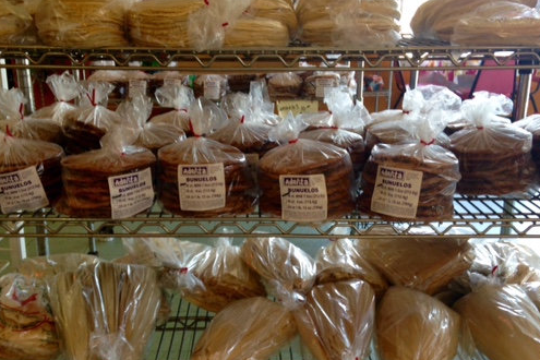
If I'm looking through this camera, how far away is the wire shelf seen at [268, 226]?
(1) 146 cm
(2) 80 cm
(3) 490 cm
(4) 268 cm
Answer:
(1)
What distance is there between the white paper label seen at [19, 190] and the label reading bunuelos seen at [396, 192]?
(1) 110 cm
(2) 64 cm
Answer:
(2)
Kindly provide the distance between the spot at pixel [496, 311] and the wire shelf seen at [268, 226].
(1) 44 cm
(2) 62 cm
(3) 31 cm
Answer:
(1)
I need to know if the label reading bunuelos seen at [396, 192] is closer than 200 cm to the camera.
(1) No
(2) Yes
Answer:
(2)
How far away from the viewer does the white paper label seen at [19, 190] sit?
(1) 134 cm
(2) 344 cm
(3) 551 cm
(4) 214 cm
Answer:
(1)
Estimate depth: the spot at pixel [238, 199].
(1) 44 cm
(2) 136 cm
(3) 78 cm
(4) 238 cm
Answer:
(2)
